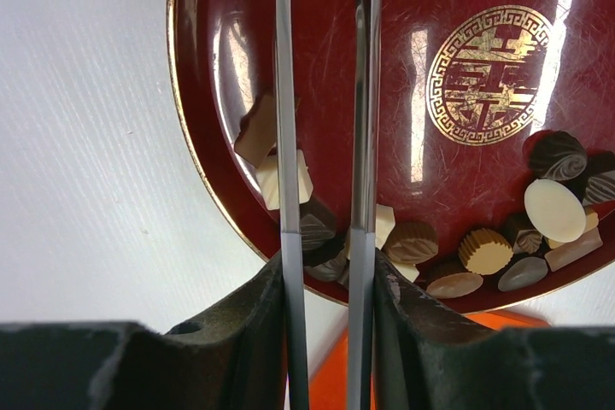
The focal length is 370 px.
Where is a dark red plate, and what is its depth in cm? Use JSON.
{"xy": [503, 70], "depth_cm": 18.4}
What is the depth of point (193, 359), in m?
0.042
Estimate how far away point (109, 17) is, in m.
0.155
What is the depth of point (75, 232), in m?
0.210
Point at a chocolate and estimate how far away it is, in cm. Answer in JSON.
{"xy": [559, 157], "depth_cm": 20.1}
